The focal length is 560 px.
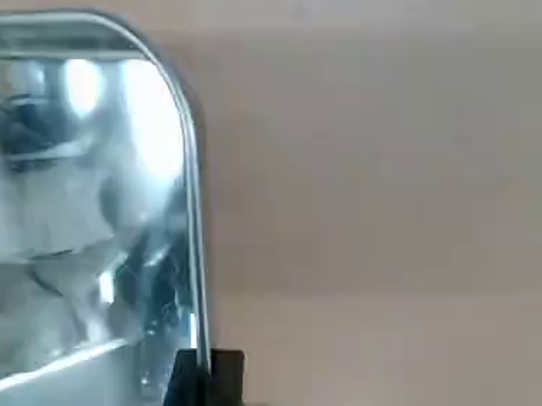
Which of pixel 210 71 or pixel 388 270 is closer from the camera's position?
pixel 210 71

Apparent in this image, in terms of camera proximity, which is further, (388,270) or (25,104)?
(388,270)

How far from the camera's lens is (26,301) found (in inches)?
9.11

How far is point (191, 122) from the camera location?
6.09 inches

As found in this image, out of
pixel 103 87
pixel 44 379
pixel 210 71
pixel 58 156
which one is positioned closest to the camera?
pixel 103 87

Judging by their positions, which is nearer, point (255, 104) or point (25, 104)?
point (25, 104)

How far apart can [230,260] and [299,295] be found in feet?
0.237

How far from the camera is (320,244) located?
1.615ft

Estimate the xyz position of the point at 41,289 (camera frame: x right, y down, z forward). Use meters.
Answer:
(-0.096, 0.036, 0.231)

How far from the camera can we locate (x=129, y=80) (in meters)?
0.160

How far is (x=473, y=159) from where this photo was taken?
482 mm

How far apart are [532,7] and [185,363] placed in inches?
16.68

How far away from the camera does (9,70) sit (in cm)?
19.1

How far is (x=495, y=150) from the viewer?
0.482 m

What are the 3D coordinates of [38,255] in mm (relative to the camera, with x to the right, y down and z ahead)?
(-95, 21, 225)

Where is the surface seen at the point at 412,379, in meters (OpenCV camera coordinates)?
(0.137, 0.171, 0.558)

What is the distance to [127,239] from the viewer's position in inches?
7.45

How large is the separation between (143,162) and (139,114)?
0.017m

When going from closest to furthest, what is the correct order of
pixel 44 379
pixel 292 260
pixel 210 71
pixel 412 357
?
pixel 44 379 < pixel 210 71 < pixel 292 260 < pixel 412 357

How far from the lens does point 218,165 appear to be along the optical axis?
45.5 cm

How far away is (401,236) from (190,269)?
362 mm

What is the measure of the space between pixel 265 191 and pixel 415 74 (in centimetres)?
15.4

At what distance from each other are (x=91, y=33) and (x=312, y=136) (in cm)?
30.8
